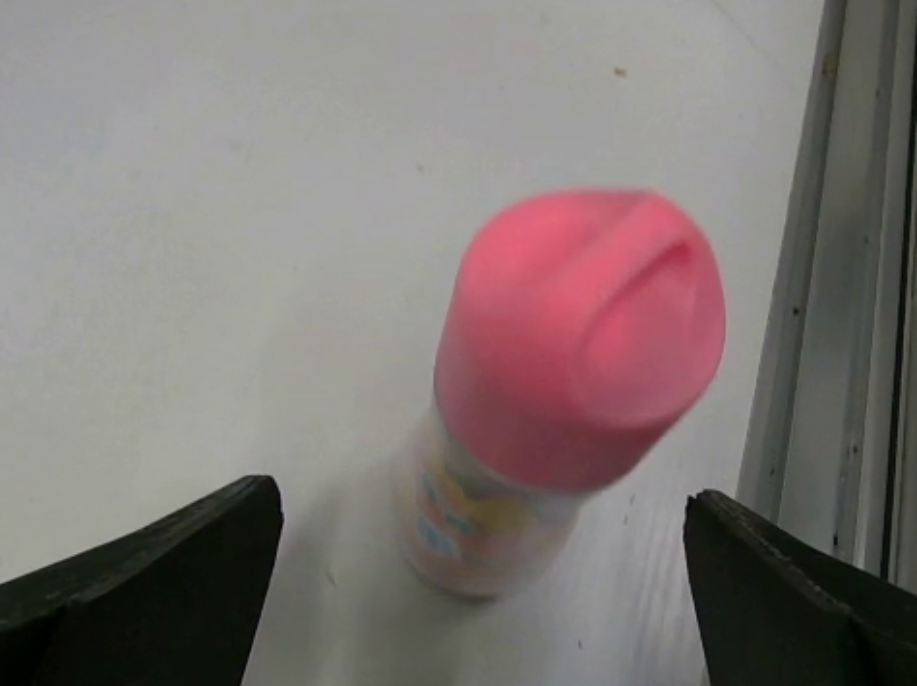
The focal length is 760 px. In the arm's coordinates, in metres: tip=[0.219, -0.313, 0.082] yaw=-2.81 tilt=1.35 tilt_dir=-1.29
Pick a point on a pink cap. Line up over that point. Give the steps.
Pink cap: at (583, 327)
Going straight down, the gripper lands at: (478, 505)
Offset right in the picture ≈ 0.005 m
Offset up in the picture ≈ 0.006 m
Picture right, in the arm's axes = (cos(yaw), sin(yaw)) = (cos(-2.81), sin(-2.81)) = (-0.946, -0.326)
Picture up, in the arm's axes = (-sin(yaw), cos(yaw)) = (0.326, -0.946)
Move = offset right × picture right + offset up × picture up = 0.005 × (-0.946, -0.326) + 0.006 × (0.326, -0.946) = (-0.003, -0.007) m
Goal = tip + move = (0.219, -0.313) + (-0.003, -0.007) = (0.216, -0.320) m
Length of the move = √((-0.003)² + (-0.007)²) = 0.008 m
Lined up before the move (within 0.02 m)? 0.008 < 0.02, so yes
